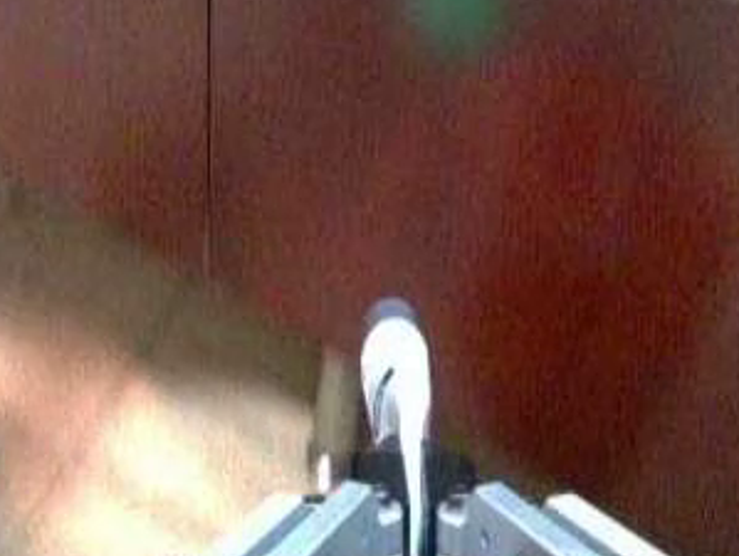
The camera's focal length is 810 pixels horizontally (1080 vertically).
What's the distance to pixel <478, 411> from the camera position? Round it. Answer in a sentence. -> Measured from the camera, pixel <478, 411> is 71 cm away.
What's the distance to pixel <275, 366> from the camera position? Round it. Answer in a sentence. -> Measured from the camera, pixel <275, 366> is 98 cm away.
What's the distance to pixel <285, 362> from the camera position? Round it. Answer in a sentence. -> Measured from the camera, pixel <285, 362> is 98 cm away.
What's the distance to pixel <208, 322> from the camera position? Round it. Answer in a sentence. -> Measured from the camera, pixel <208, 322> is 100 cm away.
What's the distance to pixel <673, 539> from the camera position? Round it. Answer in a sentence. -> Measured from the camera, pixel <673, 539> is 68 cm away.
